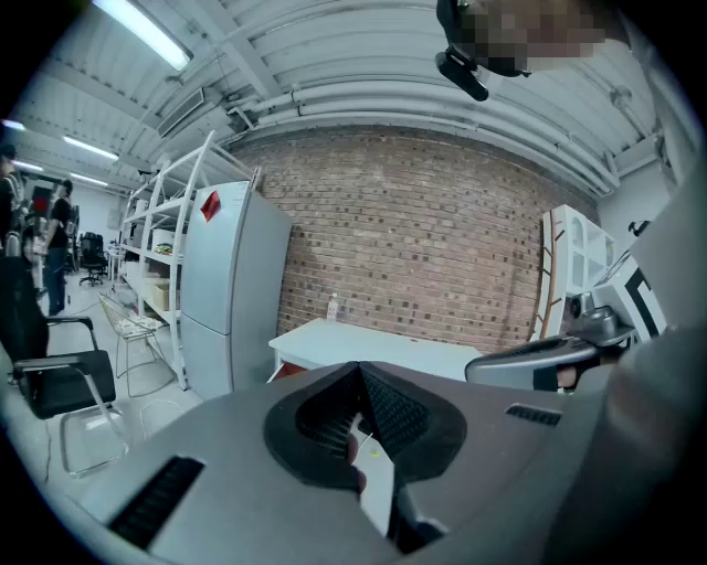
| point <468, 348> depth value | 1.033 m |
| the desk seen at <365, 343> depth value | 0.928 m |
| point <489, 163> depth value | 1.030 m |
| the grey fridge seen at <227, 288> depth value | 0.738 m |
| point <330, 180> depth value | 1.264 m |
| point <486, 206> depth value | 1.049 m |
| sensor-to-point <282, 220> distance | 1.106 m |
